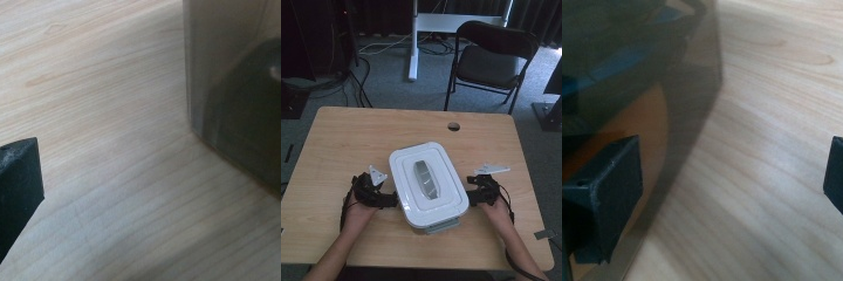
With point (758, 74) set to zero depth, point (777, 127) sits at -2.9 centimetres.
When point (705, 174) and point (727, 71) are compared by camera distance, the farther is point (727, 71).
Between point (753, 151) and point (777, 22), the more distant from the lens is point (777, 22).
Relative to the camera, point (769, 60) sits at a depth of 19.9 centimetres.
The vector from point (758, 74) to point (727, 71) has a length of 2.4 centimetres.
